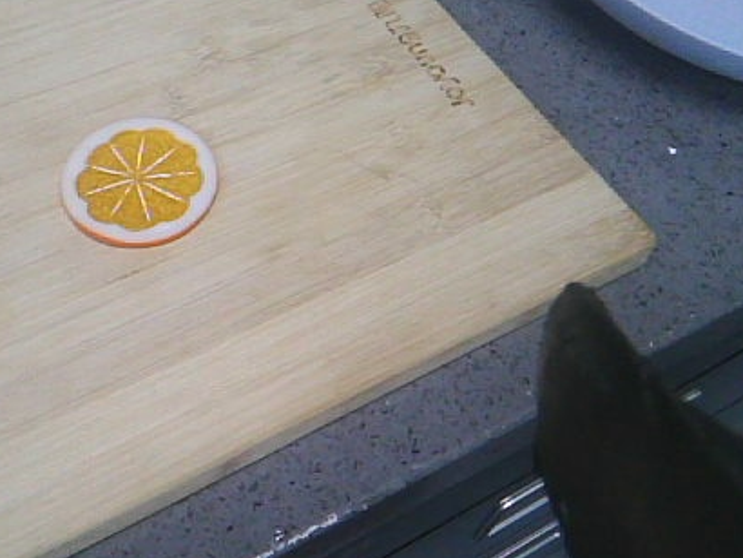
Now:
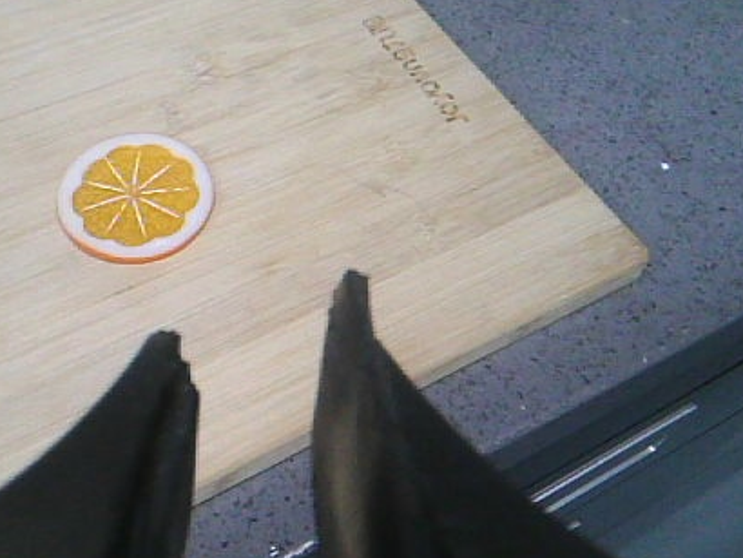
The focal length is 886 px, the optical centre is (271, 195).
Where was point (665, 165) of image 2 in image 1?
[673, 150]
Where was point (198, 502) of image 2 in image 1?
[202, 487]
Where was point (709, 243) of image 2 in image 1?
[717, 228]
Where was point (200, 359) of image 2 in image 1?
[205, 343]
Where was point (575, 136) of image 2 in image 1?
[582, 121]
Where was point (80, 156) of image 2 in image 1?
[84, 140]
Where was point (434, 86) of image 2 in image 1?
[439, 69]
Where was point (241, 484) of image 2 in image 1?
[246, 468]
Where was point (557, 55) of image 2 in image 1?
[564, 39]
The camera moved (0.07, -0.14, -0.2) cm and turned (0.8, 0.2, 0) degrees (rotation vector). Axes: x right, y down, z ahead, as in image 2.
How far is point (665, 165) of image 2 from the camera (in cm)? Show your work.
Match in image 1: (673, 150)
Lens distortion: small
With the camera's turn undone = (673, 150) rotated by (-0.8, -0.2, 0) degrees = (669, 162)
Parallax in x = 669 - 665 = 4 px, too small to triangulate
Depth ~ 35.8 cm
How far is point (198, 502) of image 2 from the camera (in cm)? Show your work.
Match in image 1: (202, 487)
Lens distortion: small
With the camera's turn undone = (202, 487) rotated by (-0.8, -0.2, 0) degrees = (199, 501)
Parallax in x = 199 - 198 = 1 px, too small to triangulate
Depth ~ 27.3 cm
